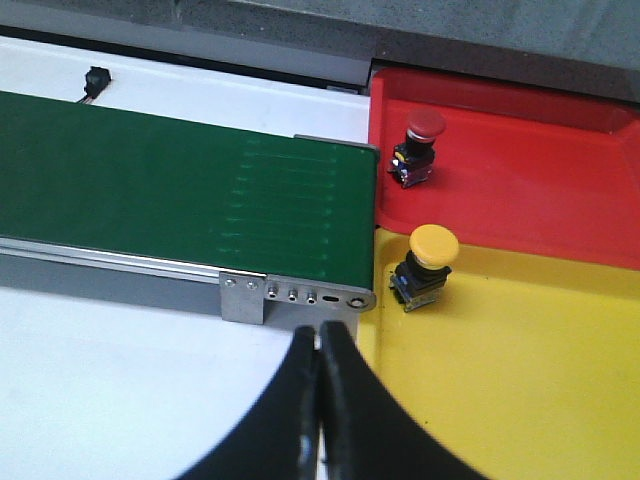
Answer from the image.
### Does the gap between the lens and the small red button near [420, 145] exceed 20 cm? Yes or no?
Yes.

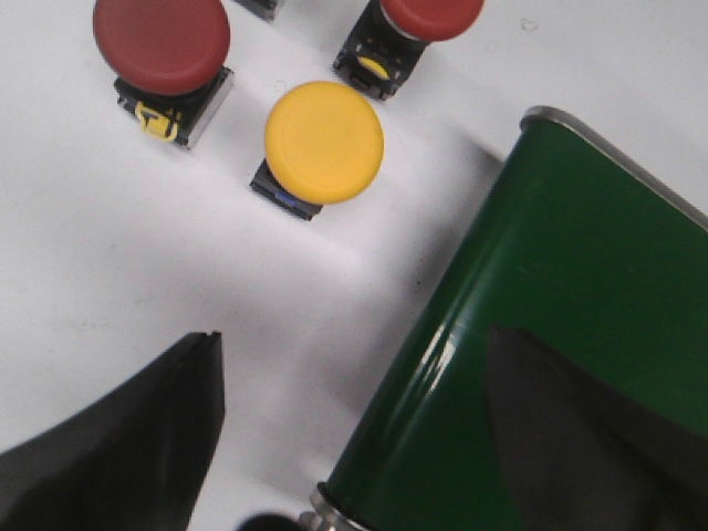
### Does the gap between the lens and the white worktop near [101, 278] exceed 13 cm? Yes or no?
Yes.

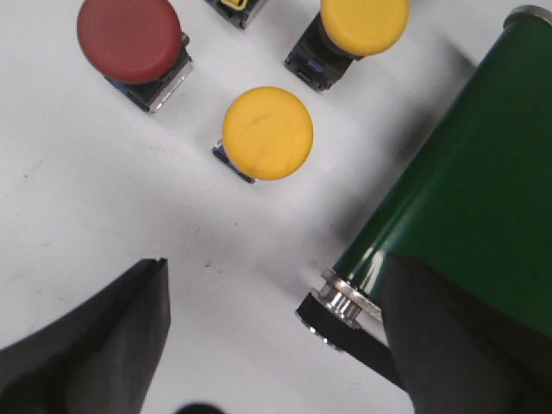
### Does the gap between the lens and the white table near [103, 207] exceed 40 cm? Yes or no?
No.

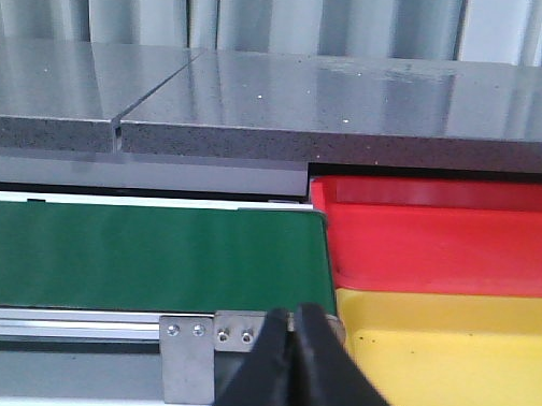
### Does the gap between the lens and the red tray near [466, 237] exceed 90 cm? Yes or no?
No.

